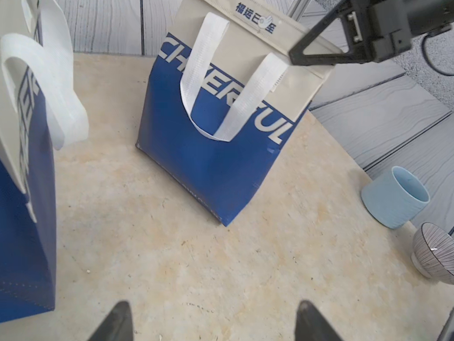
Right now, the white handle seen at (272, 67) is 26 cm from the gripper tips.
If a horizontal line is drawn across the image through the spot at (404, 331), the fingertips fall above it.
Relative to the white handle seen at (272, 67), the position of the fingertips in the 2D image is lower.
